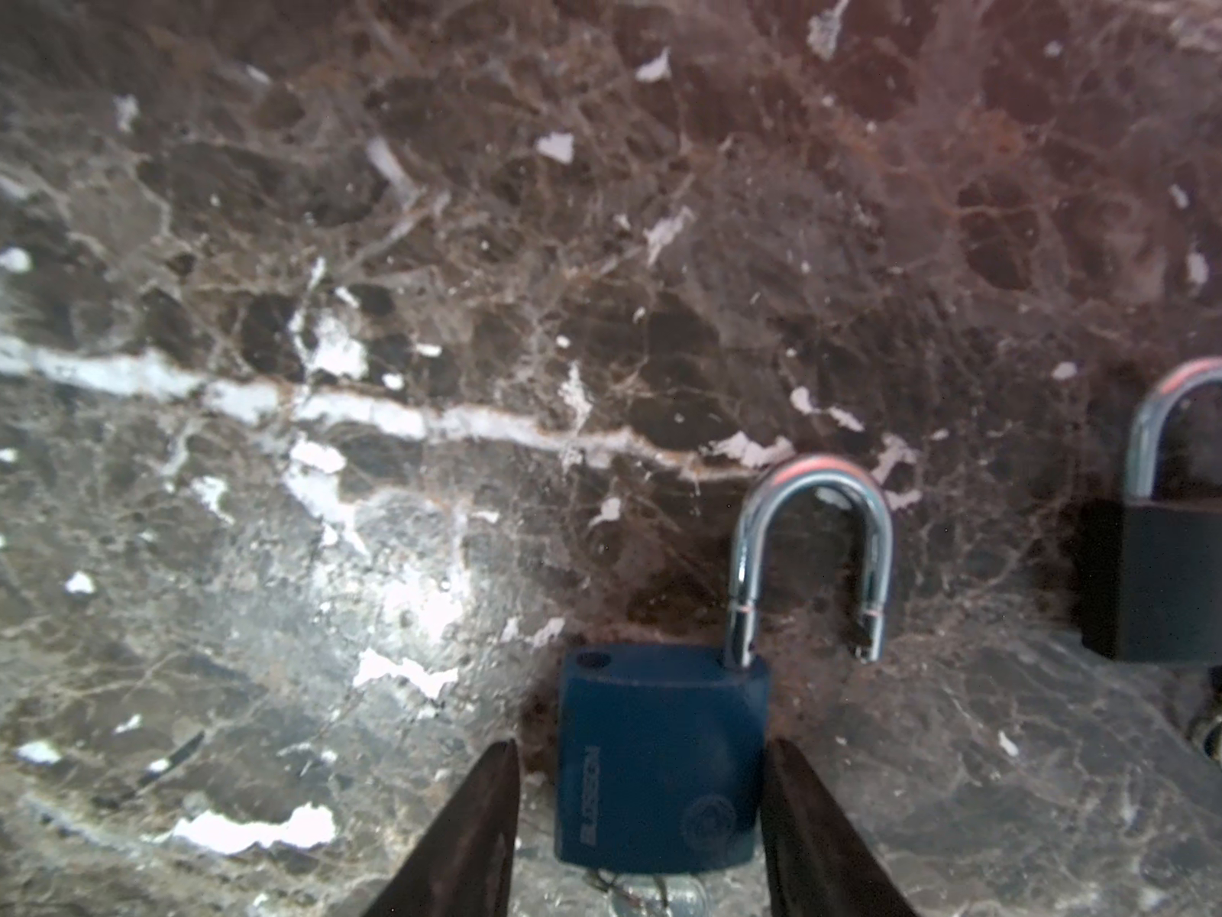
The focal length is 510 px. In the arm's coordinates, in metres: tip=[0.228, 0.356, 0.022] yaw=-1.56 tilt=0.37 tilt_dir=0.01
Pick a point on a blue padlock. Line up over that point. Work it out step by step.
Blue padlock: pixel (661, 754)
Spot straight below the gripper: (628, 769)
Error right in the picture ≈ 0.005 m
Error up in the picture ≈ 0.007 m
Picture right, in the arm's axes = (cos(yaw), sin(yaw)) = (cos(-1.56), sin(-1.56)) = (0.011, -1.000)
Picture up, in the arm's axes = (-sin(yaw), cos(yaw)) = (1.000, 0.011)
Move = error right × picture right + error up × picture up = 0.005 × (0.011, -1.000) + 0.007 × (1.000, 0.011) = (0.007, -0.005) m
Goal = tip + move = (0.228, 0.356) + (0.007, -0.005) = (0.235, 0.351) m
Distance to move = √(0.007² + (-0.005)²) = 0.009 m
Lined up to begin with (within 0.02 m)? 0.009 < 0.02, so yes
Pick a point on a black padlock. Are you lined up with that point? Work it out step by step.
Black padlock: pixel (1184, 571)
Spot straight below the gripper: (628, 769)
Error right in the picture ≈ 0.096 m
Error up in the picture ≈ 0.035 m
Picture right, in the arm's axes = (cos(yaw), sin(yaw)) = (cos(-1.56), sin(-1.56)) = (0.011, -1.000)
Picture up, in the arm's axes = (-sin(yaw), cos(yaw)) = (1.000, 0.011)
Move = error right × picture right + error up × picture up = 0.096 × (0.011, -1.000) + 0.035 × (1.000, 0.011) = (0.036, -0.096) m
Goal = tip + move = (0.228, 0.356) + (0.036, -0.096) = (0.264, 0.260) m
Distance to move = √(0.036² + (-0.096)²) = 0.103 m
Lined up (within 0.02 m)? 0.103 ≥ 0.02, so no
